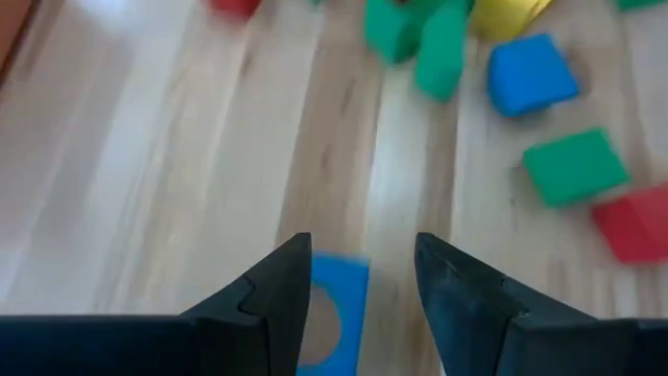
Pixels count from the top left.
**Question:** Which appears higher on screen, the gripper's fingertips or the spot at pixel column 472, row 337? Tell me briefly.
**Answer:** The gripper's fingertips are higher in the frame.

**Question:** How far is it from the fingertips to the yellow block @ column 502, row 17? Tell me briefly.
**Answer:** The yellow block @ column 502, row 17 sits 163 millimeters from the gripper's fingertips.

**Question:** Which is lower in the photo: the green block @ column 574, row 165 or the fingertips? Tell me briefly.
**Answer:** In the photo, the fingertips appear lower than the green block @ column 574, row 165.

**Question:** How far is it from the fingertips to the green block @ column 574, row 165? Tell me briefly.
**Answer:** The green block @ column 574, row 165 sits 116 millimeters from the gripper's fingertips.

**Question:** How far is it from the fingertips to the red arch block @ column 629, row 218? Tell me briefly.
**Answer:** The red arch block @ column 629, row 218 sits 127 millimeters from the gripper's fingertips.

